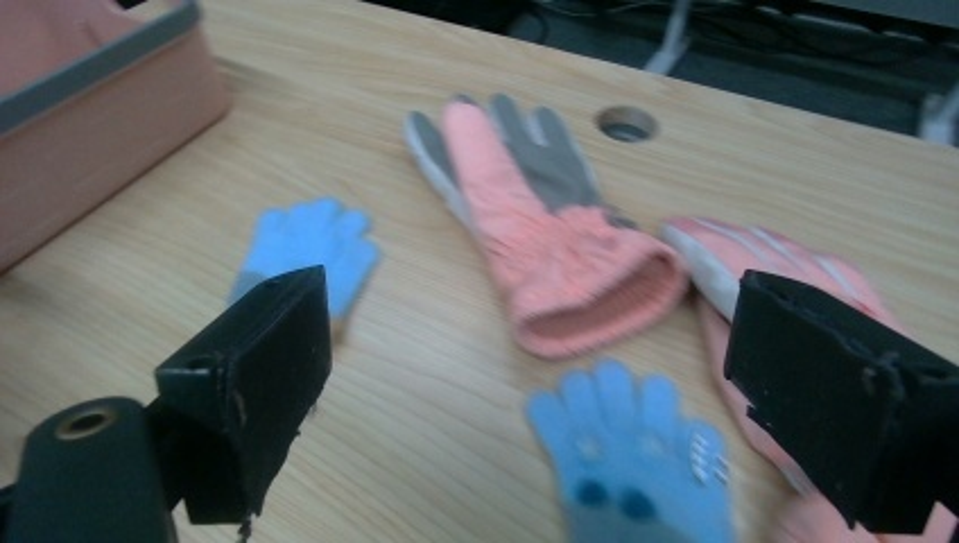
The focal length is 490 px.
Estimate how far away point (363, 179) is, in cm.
35.6
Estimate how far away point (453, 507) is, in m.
0.218
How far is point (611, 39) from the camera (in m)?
1.679
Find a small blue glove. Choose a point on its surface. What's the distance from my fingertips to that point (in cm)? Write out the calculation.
Where the fingertips would meet: pixel (517, 299), depth: about 11.2 cm
Small blue glove: pixel (636, 458), depth: about 21.9 cm
Forward = object depth - fingertip depth = 21.9 - 11.2 = 10.7 cm
Right of the fingertips: about 6.2 cm
Down from the fingertips: about 7.7 cm
Distance = sqrt(forward^2 + right^2 + down^2) = sqrt(10.7^2 + 6.2^2 + 7.7^2) = 14.6 cm
